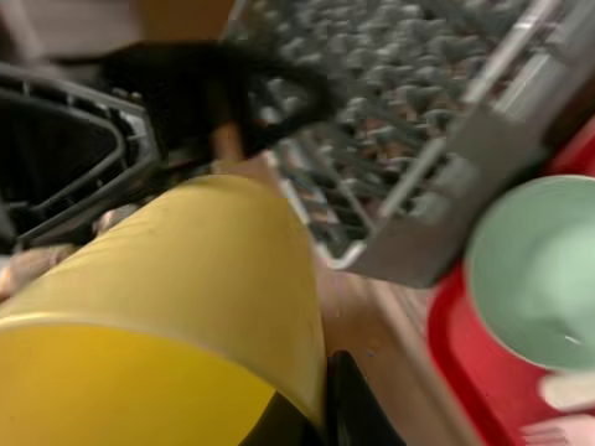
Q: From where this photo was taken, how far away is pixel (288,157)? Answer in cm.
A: Approx. 45.9 cm.
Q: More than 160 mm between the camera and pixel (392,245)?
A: Yes.
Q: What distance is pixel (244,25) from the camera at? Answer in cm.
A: Approx. 59.5 cm.
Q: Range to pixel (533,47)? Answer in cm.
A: Approx. 24.0 cm.
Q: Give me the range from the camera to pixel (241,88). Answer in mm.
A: Approx. 214 mm.
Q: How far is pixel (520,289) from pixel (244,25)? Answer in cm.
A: Approx. 51.8 cm.
